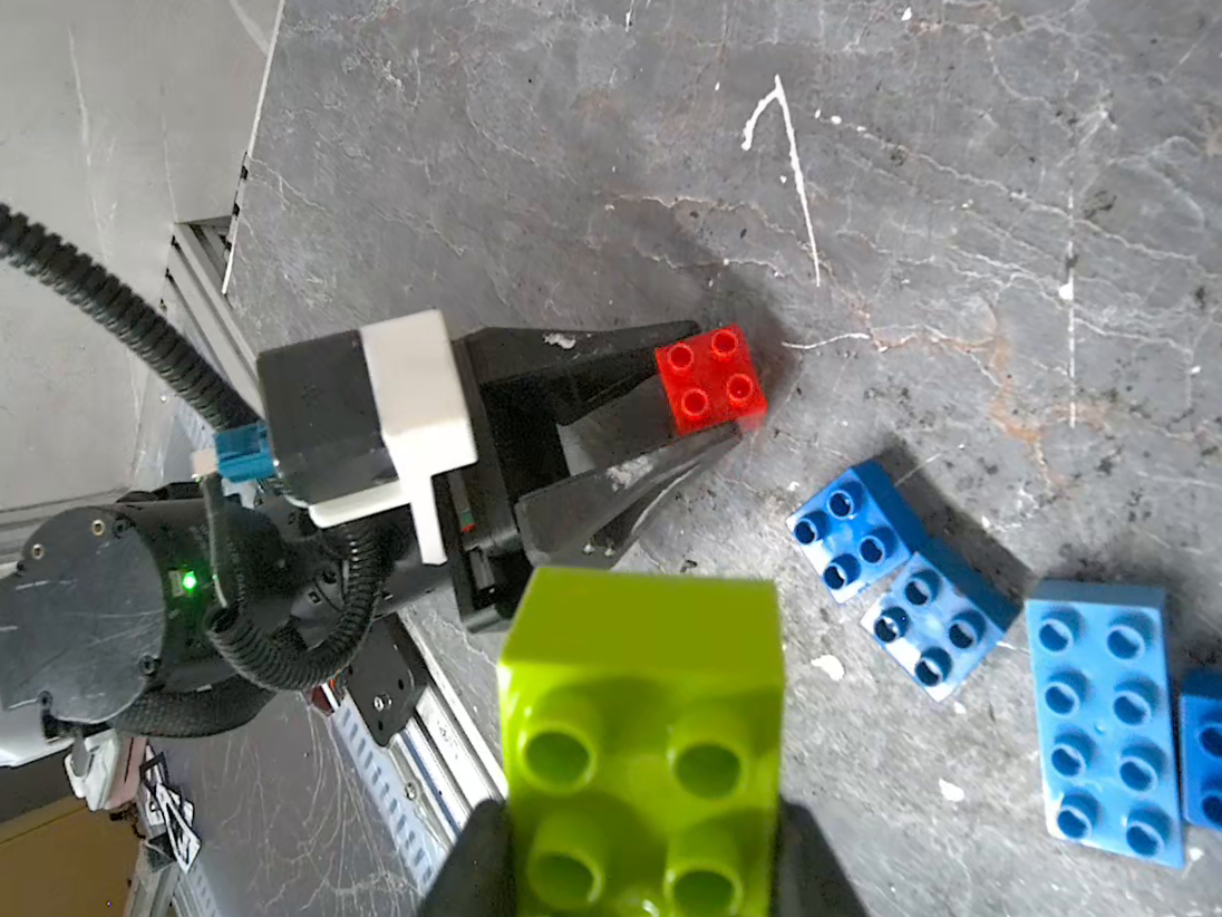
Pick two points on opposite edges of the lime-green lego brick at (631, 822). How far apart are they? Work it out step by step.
Real size ≈ 3.0 cm
Endpoints: (514, 822), (775, 822)
Size in the image = 775 - 514 = 261 px
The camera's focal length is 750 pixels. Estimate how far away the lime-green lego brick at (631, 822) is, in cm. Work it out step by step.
Distance = focal length * real size / size in the image = 750 * 3.0 / 261 = 8.6 cm
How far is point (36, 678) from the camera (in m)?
0.226
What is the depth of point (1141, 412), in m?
0.204
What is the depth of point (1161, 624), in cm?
19.2
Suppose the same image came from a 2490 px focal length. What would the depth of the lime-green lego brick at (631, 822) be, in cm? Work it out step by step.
Distance = focal length * real size / size in the image = 2490 * 3.0 / 261 = 28.6 cm
